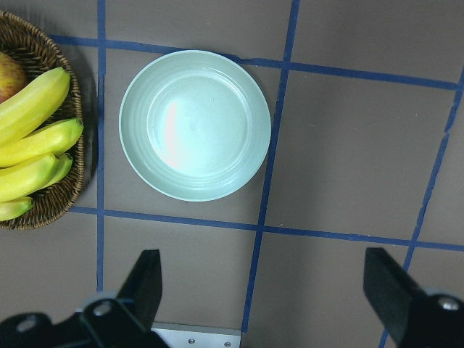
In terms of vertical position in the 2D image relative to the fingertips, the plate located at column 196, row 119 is further up.
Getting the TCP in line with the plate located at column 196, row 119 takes 74 millimetres left and 48 millimetres up.
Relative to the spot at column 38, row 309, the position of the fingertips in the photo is higher.
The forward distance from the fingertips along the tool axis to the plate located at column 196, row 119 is 310 millimetres.
